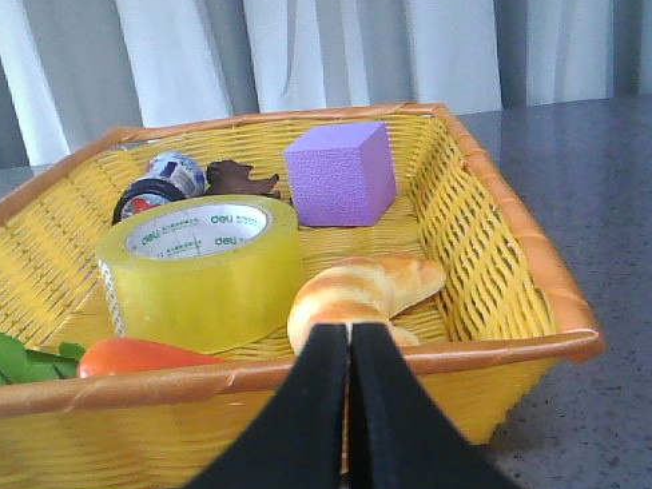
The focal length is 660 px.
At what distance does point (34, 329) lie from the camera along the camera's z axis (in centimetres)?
36.8

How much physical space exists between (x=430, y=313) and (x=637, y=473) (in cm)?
12.8

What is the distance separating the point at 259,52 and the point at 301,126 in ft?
0.71

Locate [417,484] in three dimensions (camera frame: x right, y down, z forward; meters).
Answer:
(0.009, 0.024, 0.066)

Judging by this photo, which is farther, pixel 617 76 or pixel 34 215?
pixel 617 76

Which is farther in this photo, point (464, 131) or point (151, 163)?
point (151, 163)

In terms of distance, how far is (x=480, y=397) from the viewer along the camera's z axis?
226 millimetres

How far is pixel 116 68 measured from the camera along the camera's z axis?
0.75m

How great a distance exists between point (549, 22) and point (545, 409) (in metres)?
0.55

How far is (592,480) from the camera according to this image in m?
0.25

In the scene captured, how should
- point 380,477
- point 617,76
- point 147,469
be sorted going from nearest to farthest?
point 380,477 → point 147,469 → point 617,76

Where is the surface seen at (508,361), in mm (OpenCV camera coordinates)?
(57, 37, 207)

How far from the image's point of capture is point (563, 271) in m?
0.25

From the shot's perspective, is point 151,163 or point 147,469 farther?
point 151,163

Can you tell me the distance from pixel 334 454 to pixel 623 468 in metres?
0.22

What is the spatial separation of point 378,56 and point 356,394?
2.274ft

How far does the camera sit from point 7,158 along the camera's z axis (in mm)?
791

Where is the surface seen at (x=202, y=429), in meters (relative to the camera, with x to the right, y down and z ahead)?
(-0.041, 0.062, 0.226)

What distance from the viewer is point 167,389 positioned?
20.6 centimetres

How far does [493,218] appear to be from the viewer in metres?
0.33

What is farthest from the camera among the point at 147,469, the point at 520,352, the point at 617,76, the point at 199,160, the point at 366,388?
the point at 617,76

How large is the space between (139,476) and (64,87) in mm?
605

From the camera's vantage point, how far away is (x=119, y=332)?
0.37m
